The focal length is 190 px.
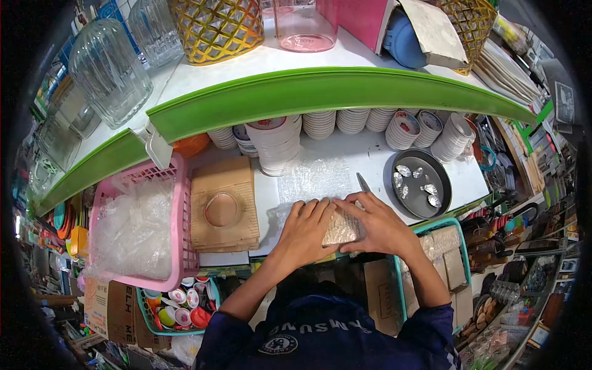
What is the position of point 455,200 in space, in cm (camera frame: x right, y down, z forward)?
(50.1, 5.6, 45.8)

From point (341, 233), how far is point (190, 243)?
33.8 cm

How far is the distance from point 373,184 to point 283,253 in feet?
1.008

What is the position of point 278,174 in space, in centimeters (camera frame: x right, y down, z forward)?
(-5.5, -2.2, 47.5)

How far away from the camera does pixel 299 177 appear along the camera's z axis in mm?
465

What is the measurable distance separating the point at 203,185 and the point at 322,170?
309 mm

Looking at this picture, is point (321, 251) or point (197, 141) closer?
point (321, 251)

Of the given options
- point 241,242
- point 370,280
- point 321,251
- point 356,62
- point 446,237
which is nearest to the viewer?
point 356,62

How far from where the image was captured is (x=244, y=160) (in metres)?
0.460

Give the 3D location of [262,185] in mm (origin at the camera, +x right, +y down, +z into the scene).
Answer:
(-97, 6, 484)

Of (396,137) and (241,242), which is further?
(396,137)

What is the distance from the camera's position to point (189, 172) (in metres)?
0.457

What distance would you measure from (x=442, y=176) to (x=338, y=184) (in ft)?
1.211

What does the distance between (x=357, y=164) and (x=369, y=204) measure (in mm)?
207

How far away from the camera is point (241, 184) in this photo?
16.52 inches

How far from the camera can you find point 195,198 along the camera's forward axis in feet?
1.340

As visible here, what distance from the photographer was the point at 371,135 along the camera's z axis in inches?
21.61

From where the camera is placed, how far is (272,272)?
0.989ft

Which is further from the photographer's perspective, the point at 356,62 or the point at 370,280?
the point at 370,280

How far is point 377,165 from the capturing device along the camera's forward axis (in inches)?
20.00

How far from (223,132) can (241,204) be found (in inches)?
7.77

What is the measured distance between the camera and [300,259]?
0.311 m

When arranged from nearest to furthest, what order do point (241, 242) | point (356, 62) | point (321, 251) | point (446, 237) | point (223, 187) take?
point (356, 62) → point (321, 251) → point (241, 242) → point (223, 187) → point (446, 237)
